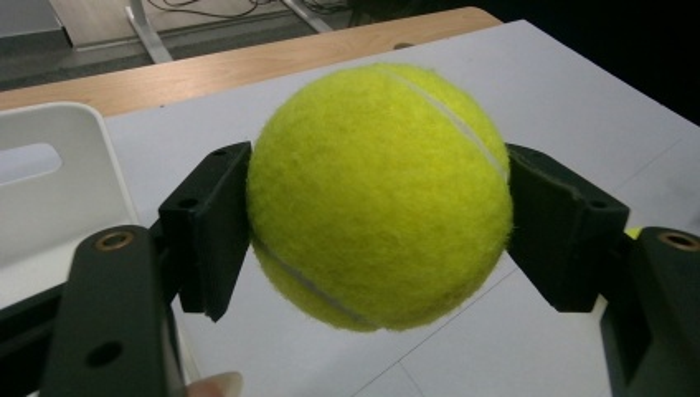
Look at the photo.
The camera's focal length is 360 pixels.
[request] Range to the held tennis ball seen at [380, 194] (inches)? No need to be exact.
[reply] It's 3 inches away.
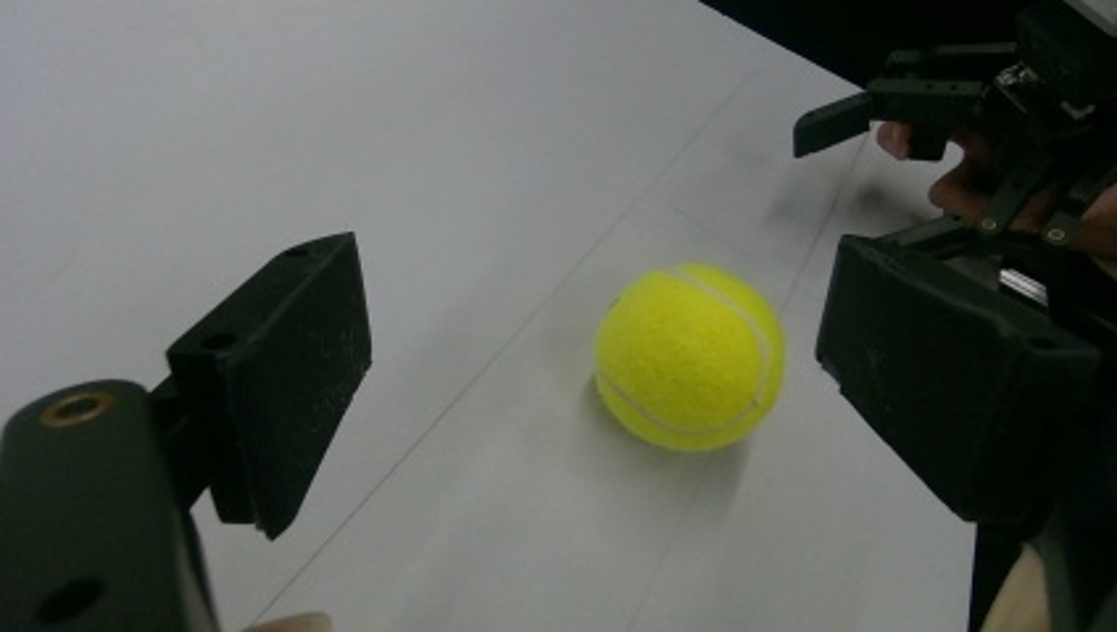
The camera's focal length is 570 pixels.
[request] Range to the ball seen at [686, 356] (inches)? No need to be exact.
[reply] It's 7 inches away.
